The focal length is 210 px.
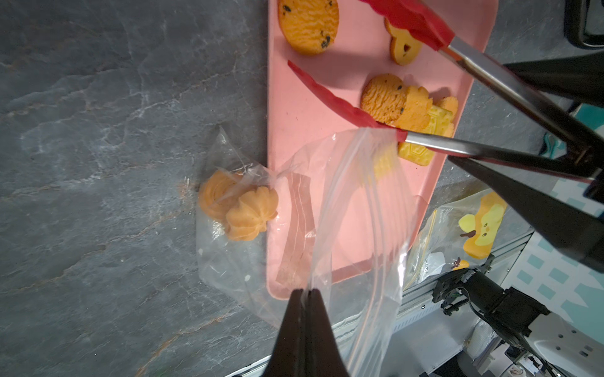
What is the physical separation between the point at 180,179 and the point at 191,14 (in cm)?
9.8

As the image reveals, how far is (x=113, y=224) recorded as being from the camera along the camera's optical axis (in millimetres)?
148

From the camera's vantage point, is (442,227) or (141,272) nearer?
(141,272)

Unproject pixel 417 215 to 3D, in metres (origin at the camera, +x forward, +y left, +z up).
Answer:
(0.293, -0.158, -0.042)

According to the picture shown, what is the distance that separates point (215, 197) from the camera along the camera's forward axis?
0.15 metres

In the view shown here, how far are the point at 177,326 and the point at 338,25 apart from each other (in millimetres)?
287

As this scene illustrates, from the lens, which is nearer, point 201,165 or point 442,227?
point 201,165

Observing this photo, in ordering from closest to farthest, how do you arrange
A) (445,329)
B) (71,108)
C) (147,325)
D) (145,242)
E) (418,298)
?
(71,108) → (145,242) → (147,325) → (418,298) → (445,329)

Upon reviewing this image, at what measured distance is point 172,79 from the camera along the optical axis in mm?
129

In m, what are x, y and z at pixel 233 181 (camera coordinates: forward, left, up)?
(0.157, 0.052, 0.001)

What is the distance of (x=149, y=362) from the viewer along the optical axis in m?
0.21

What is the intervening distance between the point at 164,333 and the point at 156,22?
24.3 centimetres

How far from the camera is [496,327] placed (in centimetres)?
41.6

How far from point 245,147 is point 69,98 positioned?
98 millimetres

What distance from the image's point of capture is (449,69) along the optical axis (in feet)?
0.71

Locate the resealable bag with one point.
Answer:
(359, 202)

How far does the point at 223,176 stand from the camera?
15.5 centimetres

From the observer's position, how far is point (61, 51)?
106mm
